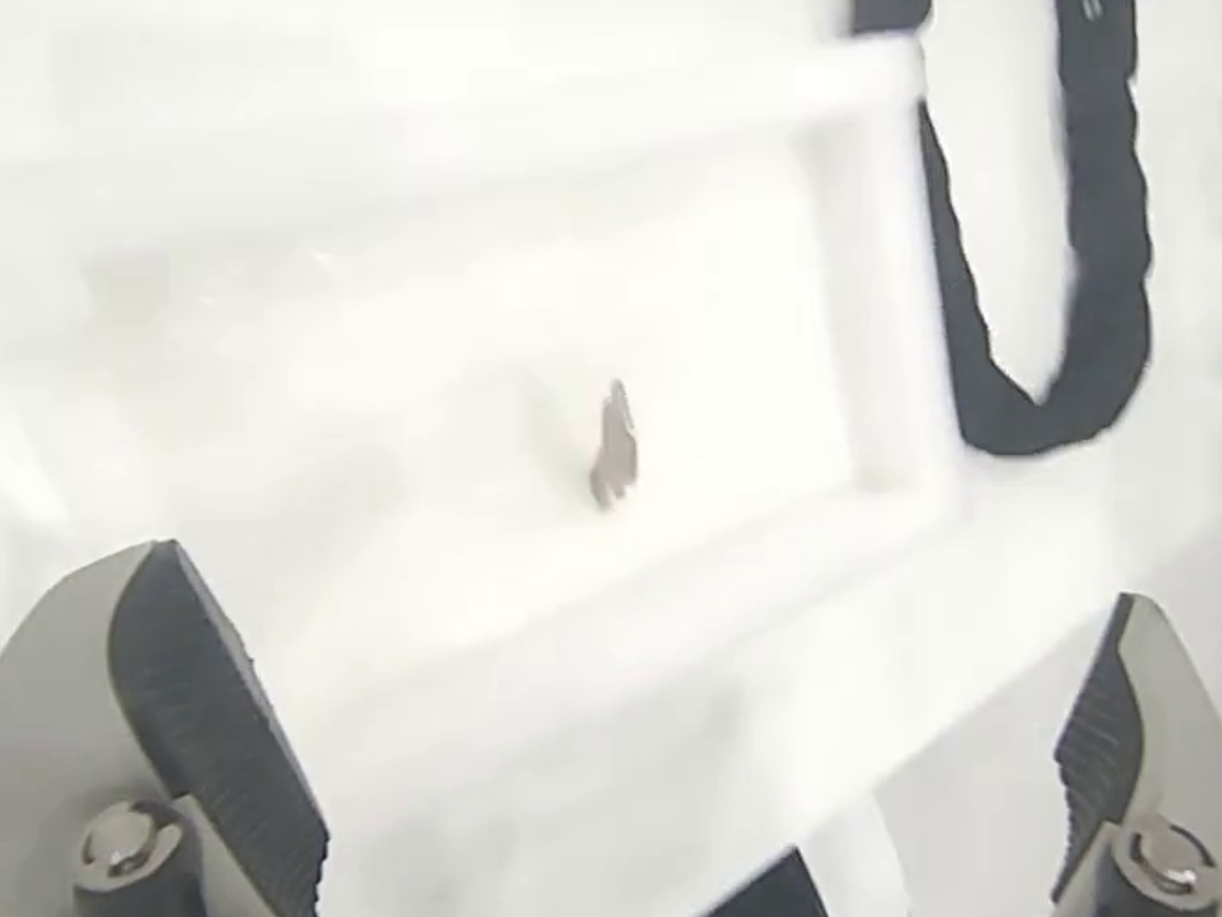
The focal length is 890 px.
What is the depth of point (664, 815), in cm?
32.0
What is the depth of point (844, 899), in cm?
97.5
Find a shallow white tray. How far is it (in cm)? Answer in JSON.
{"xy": [868, 174], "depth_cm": 28.7}
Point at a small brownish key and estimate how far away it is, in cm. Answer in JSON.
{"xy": [611, 450], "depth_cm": 26.2}
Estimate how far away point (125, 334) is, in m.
0.20
